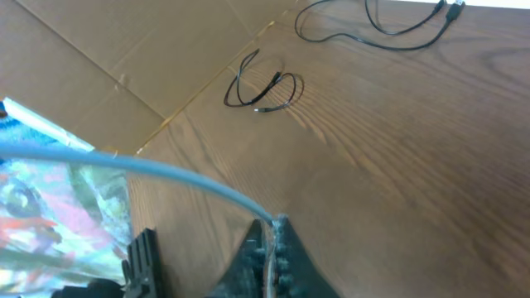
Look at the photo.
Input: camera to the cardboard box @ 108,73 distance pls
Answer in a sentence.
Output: It's roughly 722mm from the lens.
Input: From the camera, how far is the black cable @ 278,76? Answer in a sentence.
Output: I'd estimate 661mm.
